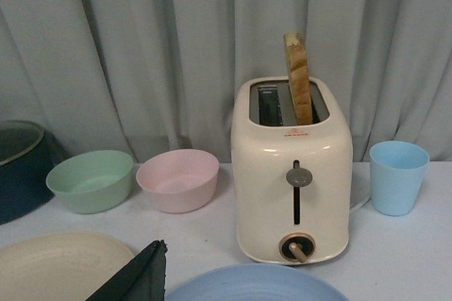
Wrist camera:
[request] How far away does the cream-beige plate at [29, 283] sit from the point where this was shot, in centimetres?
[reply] 41.9
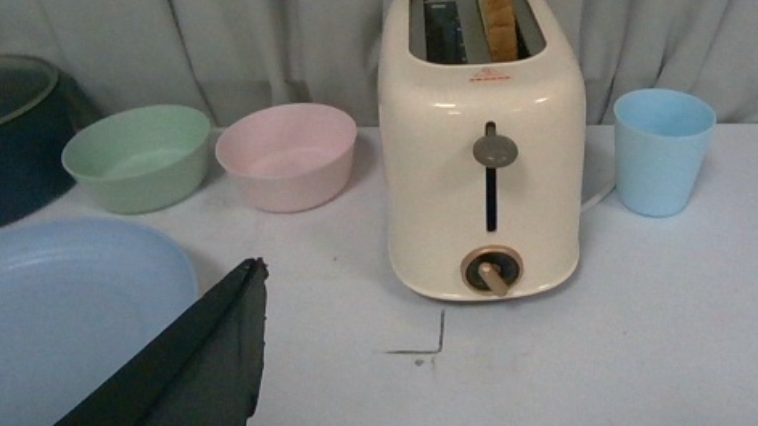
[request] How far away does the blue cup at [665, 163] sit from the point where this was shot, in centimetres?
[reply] 48.2
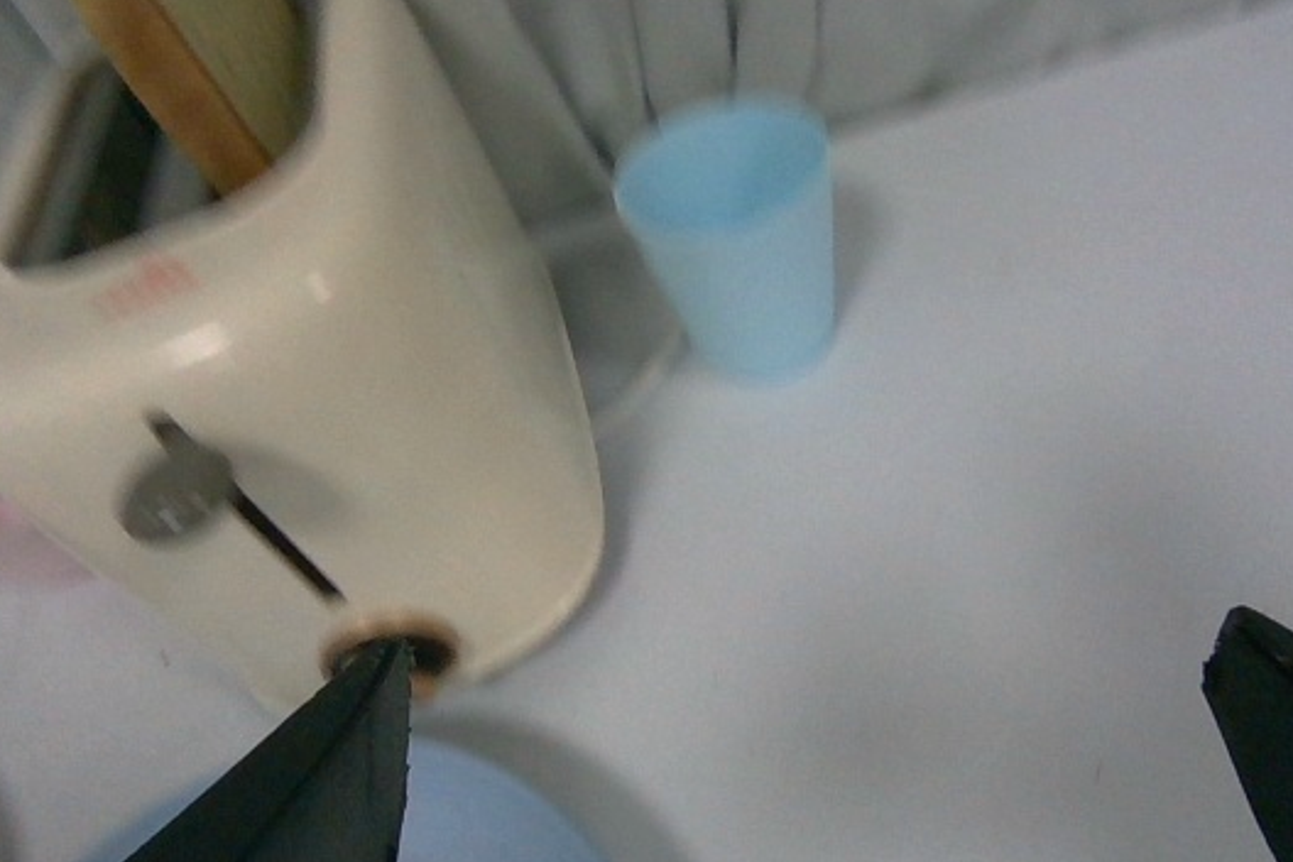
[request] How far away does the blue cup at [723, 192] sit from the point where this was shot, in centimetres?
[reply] 42.6
